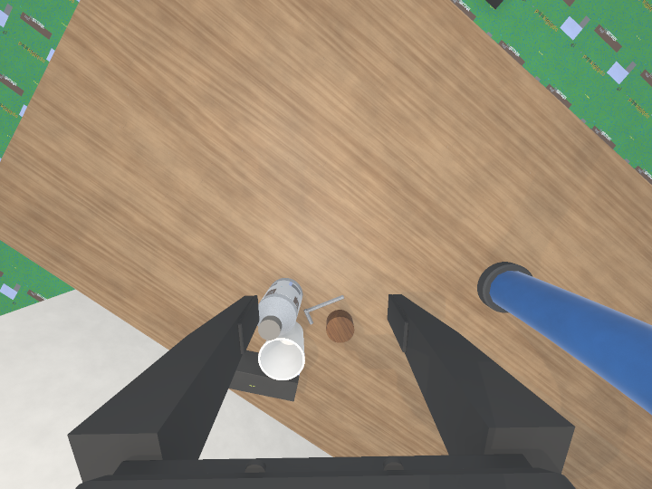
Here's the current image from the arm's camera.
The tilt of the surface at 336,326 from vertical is 90 degrees.
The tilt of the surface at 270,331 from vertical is 90 degrees.
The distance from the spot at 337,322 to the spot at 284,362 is 11 centimeters.
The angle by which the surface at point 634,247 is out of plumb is 90 degrees.
